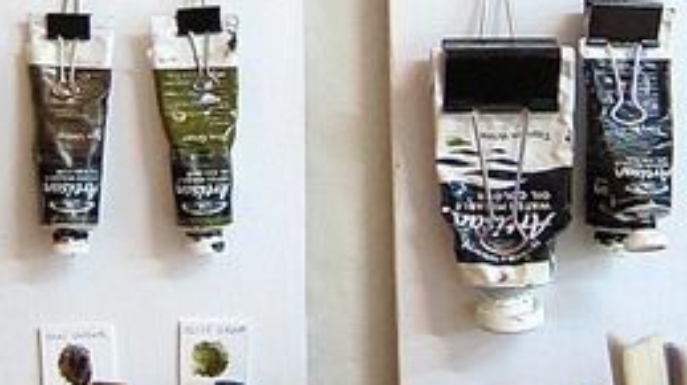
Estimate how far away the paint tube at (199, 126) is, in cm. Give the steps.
Endpoints: (196, 1), (196, 247)
Real size ≈ 12.8 cm
Size in pixels = 247 - 1 = 246 px
Focal length ≈ 2220 px
Distance from the camera = focal length * real size / size in pixels = 2220 * 12.8 / 246 = 115.5 cm
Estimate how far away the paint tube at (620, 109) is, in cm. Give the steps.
Endpoints: (623, 0), (631, 252)
Real size ≈ 13.1 cm
Size in pixels = sqrt((631 - 623)^2 + (252 - 0)^2) = 252 px
Distance from the camera = focal length * real size / size in pixels = 2220 * 13.1 / 252 = 115.4 cm
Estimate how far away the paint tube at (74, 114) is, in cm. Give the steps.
Endpoints: (68, 10), (68, 249)
Real size ≈ 12.4 cm
Size in pixels = 249 - 10 = 239 px
Distance from the camera = focal length * real size / size in pixels = 2220 * 12.4 / 239 = 115.2 cm
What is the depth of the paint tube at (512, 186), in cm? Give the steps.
Endpoints: (501, 38), (509, 335)
Real size ≈ 15.3 cm
Size in pixels = sqrt((509 - 501)^2 + (335 - 38)^2) = 297 px
Distance from the camera = focal length * real size / size in pixels = 2220 * 15.3 / 297 = 114.4 cm
